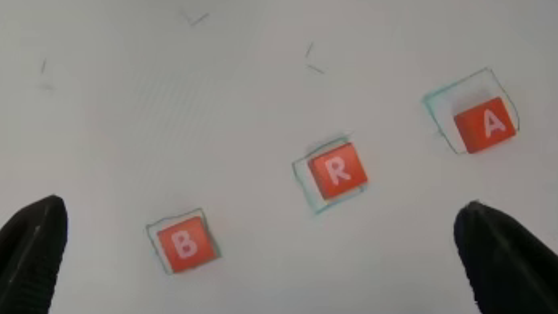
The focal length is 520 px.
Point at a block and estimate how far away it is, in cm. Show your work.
Pixel: (485, 124)
Edge pixels: (462, 135), (507, 115)
Span in the image = √((507 - 462)² + (135 - 115)²) = 49 px
Actual span ≈ 3.3 cm
Depth = focal length · actual span / span in the image = 520 · 3.3 / 49 = 35.0 cm
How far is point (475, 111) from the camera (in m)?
0.354
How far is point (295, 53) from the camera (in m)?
0.363
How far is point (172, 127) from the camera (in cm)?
35.6
